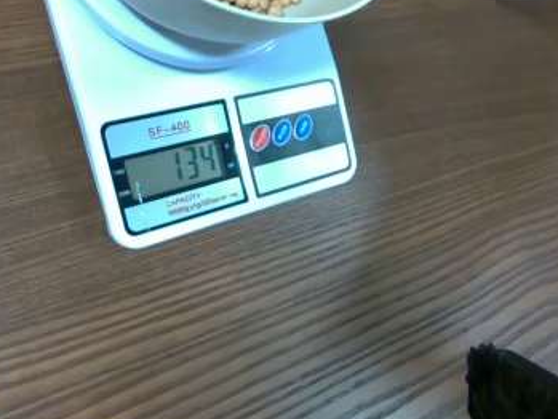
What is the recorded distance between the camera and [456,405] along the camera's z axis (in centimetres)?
35.2

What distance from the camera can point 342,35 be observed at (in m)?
0.341

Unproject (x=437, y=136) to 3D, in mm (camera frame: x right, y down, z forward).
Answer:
(110, -51, 371)

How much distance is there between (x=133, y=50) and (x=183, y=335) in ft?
0.477

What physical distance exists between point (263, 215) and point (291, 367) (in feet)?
0.284

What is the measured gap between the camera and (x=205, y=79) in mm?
263

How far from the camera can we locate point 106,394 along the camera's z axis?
246mm

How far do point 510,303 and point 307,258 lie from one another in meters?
0.174

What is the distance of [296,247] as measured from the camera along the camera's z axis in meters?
0.306

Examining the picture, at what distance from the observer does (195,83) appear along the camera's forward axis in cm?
26.1

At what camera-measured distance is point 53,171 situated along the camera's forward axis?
24.4cm

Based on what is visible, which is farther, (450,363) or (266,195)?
(450,363)

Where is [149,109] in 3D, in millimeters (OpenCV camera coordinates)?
(-64, -49, 248)

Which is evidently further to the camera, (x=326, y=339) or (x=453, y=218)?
(x=453, y=218)

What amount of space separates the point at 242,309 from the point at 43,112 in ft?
0.475

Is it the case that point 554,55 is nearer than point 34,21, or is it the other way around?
point 34,21

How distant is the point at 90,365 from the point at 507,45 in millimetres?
385

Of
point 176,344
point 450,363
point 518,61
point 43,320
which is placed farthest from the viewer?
point 518,61

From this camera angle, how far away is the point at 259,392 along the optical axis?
285 mm

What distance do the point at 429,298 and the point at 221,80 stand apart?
19.8cm

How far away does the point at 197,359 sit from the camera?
27.0 cm

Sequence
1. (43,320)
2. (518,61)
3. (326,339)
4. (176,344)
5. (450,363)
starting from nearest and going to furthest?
(43,320)
(176,344)
(326,339)
(450,363)
(518,61)

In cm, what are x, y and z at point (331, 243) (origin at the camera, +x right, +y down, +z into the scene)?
(3.1, 2.0, 31.8)
